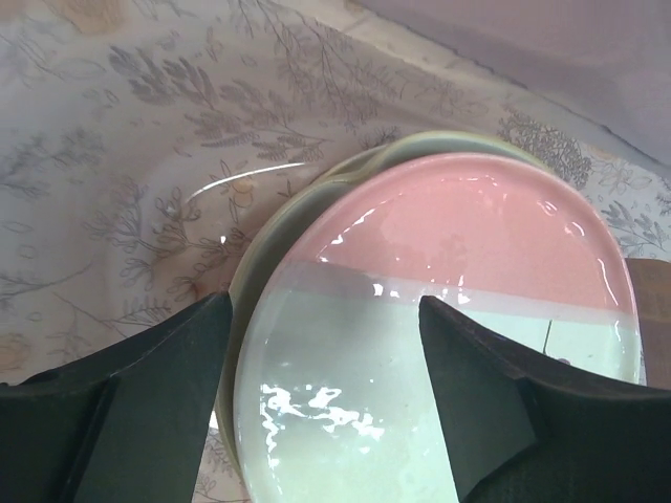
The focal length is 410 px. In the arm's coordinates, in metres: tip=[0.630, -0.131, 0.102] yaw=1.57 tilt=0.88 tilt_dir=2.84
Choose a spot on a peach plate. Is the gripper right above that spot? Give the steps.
Peach plate: at (478, 231)
Going straight down, the gripper lands at: (312, 299)
Error right in the image: about 0.076 m
Error up in the image: about 0.027 m
Image right, in the arm's axes = (cos(yaw), sin(yaw)) = (cos(1.57), sin(1.57)) = (0.001, 1.000)
Image up, in the arm's axes = (-sin(yaw), cos(yaw)) = (-1.000, 0.001)
Move = error right * image right + error up * image up = 0.076 * (0.001, 1.000) + 0.027 * (-1.000, 0.001) = (-0.027, 0.076) m
New position = tip + move = (0.630, -0.131) + (-0.027, 0.076) = (0.603, -0.055) m
Distance to move = sqrt((-0.027)^2 + 0.076^2) = 0.081 m
Lined up (within 0.02 m)? 0.081 >= 0.02, so no
